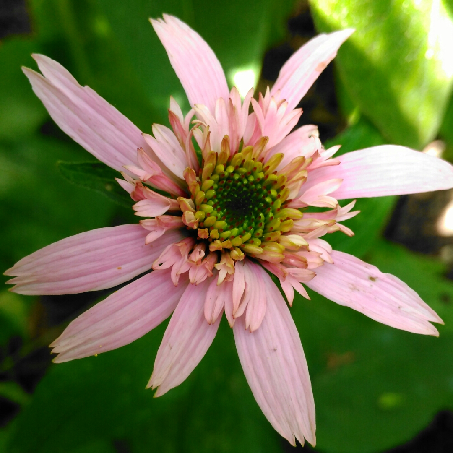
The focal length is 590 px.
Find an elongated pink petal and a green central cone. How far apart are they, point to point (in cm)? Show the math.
Elongated pink petal: pixel (89, 261), depth ≈ 10.8 cm
Green central cone: pixel (242, 201), depth ≈ 13.1 cm
Offset in the image plane ≈ 3.1 cm
Depth offset = 13.1 − 10.8 = 2.3 cm
Distance = √(offset in the image plane² + depth offset²) = √(3.1² + 2.3²) = 3.9 cm
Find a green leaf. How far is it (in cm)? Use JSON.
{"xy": [96, 180], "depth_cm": 11.8}
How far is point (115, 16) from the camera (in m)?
0.16
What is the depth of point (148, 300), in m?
0.11
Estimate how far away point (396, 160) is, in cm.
12.6
